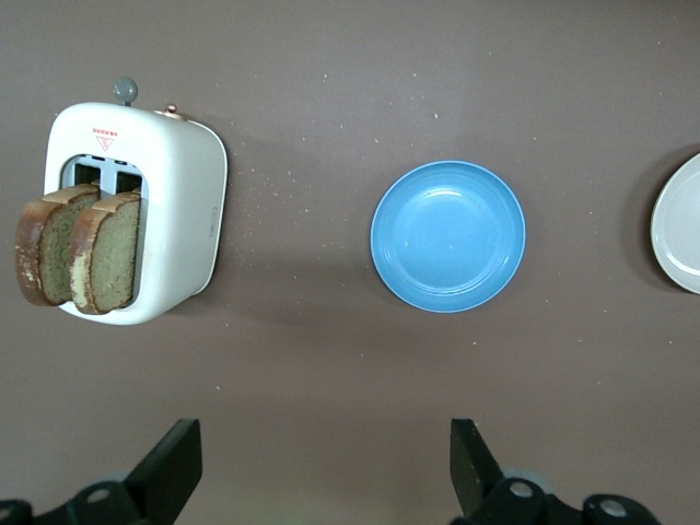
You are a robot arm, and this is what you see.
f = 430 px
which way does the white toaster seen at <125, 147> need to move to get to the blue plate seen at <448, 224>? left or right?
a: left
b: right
b: right

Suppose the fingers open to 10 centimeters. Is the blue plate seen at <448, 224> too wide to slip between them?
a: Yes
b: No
a: Yes

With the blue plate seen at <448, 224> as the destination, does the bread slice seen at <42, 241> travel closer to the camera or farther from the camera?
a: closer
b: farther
b: farther

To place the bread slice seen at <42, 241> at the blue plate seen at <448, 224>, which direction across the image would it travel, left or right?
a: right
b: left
a: right

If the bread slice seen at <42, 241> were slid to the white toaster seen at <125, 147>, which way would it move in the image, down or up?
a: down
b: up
b: up

